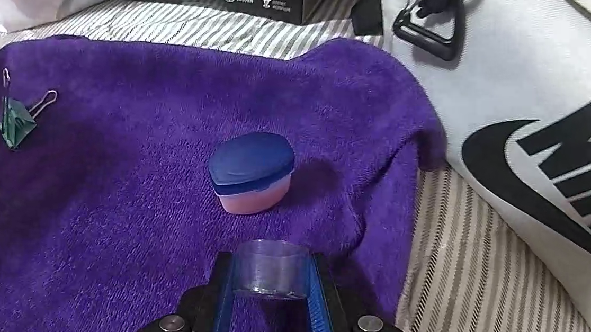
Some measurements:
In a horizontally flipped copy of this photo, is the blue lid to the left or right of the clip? left
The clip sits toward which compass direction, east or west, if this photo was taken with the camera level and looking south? east
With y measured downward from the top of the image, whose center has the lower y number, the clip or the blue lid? the clip
